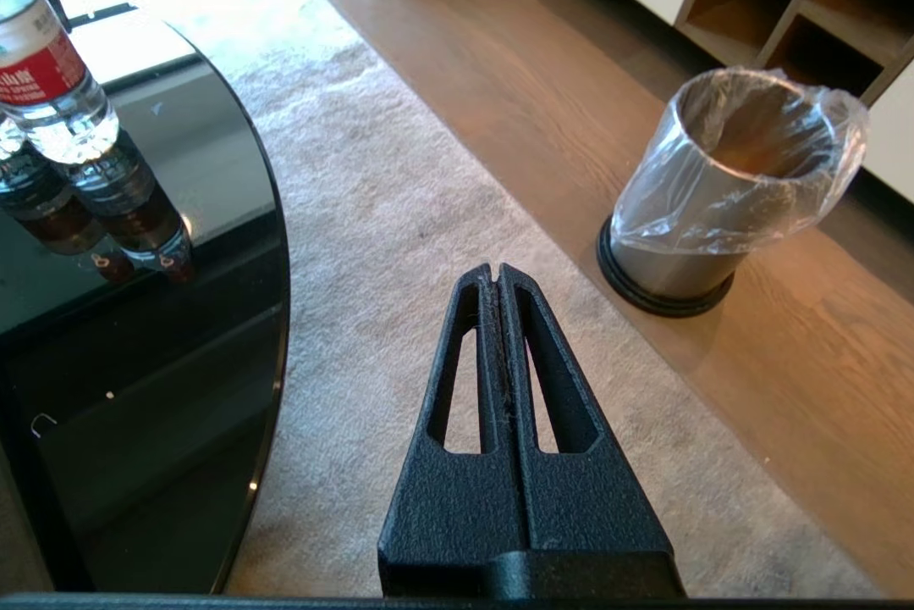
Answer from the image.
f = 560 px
Is the trash bin's width under 30 centimeters? Answer: yes
What length does the trash bin have? Answer: It measures roughly 35.7 centimeters.
I'd like the distance from the camera to the trash bin. Answer: Looks like 63.6 centimeters.
